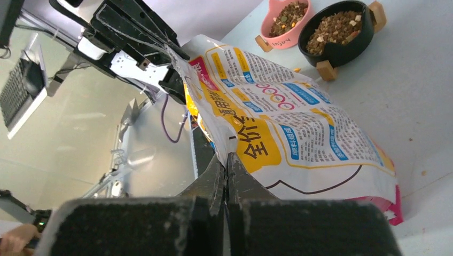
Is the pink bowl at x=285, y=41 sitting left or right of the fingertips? Right for the pink bowl at x=285, y=41.
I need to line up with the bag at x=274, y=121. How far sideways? From here, 4.0 centimetres right.
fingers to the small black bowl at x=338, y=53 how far Around 34.7 centimetres, I'd say.
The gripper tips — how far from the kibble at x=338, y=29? approx 38.9 centimetres
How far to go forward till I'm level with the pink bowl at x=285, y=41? Something like 39.9 centimetres.
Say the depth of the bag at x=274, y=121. The depth is 19.8 centimetres.
